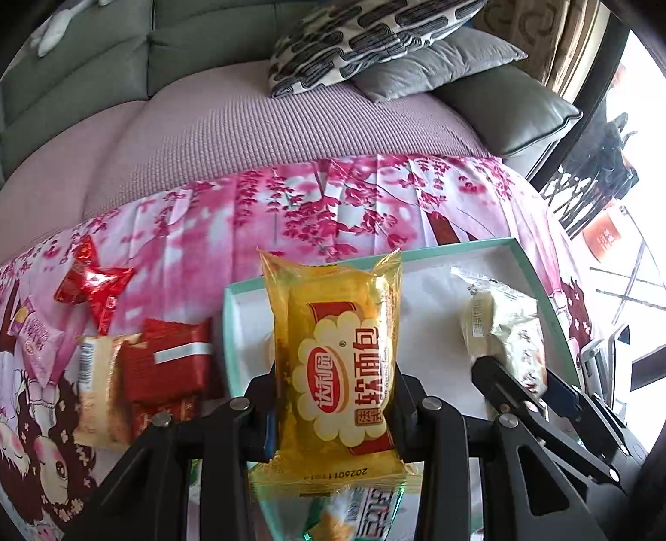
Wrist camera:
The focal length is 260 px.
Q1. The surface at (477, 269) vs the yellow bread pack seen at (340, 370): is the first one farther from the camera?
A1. Yes.

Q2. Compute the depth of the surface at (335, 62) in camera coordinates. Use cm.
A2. 33.0

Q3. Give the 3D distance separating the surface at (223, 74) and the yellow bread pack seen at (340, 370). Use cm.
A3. 69.1

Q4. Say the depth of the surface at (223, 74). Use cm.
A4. 46.5

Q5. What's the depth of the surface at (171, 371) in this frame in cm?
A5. 13.9

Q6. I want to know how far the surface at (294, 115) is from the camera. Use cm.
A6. 34.4

